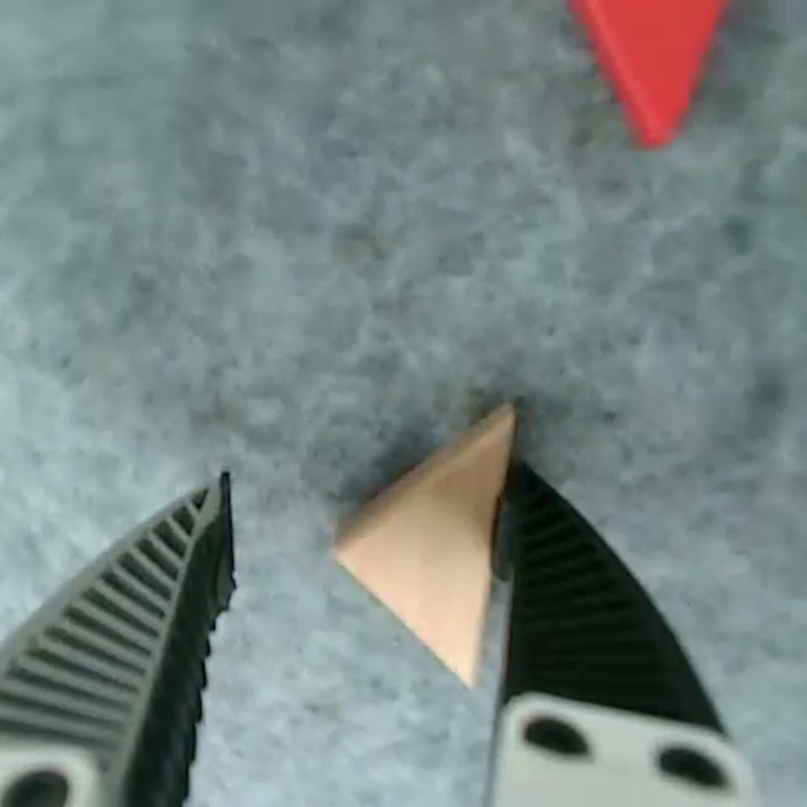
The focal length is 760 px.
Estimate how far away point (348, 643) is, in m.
0.141
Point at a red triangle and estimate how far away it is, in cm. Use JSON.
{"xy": [653, 42], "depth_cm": 9.7}
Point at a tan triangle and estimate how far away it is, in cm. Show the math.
Position in the image: (417, 545)
Edges: (348, 525), (490, 545)
Apparent span = √((490 - 348)² + (545 - 525)²) = 143 px
Real span ≈ 2.3 cm
Depth = focal length × real span / apparent span = 760 × 2.3 / 143 = 12.2 cm
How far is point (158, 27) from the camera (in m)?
0.110
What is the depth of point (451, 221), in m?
0.116
